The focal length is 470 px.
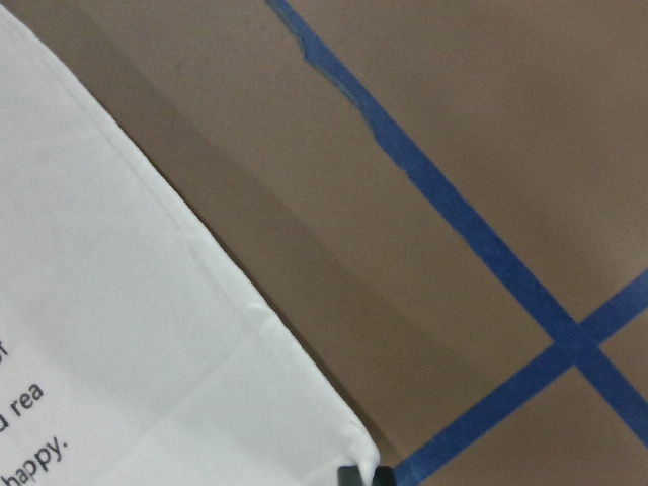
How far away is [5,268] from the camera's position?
0.640 feet

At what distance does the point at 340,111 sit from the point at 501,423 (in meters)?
0.13

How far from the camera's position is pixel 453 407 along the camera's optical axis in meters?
0.17

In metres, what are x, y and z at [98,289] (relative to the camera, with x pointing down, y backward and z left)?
(0.019, -0.188, 0.091)

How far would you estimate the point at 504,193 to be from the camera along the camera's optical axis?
16.6cm

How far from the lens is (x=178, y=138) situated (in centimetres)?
18.6

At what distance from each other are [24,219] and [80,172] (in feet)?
0.10

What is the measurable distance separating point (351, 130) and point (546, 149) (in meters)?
0.07

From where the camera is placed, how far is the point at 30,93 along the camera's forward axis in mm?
194

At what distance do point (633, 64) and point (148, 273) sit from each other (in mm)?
191

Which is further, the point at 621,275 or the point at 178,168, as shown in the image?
the point at 178,168

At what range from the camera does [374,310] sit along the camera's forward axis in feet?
0.57

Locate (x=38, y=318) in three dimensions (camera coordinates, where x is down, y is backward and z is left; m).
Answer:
(0.032, -0.192, 0.118)

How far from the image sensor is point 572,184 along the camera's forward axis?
163mm

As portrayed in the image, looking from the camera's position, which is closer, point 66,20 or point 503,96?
point 503,96

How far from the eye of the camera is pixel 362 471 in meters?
0.15

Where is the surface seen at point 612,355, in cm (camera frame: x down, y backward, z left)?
(4.0, -16.2, -9.9)

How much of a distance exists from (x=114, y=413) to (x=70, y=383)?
0.076 ft

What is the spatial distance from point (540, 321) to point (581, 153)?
0.06 m

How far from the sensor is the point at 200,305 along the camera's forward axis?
0.592 ft
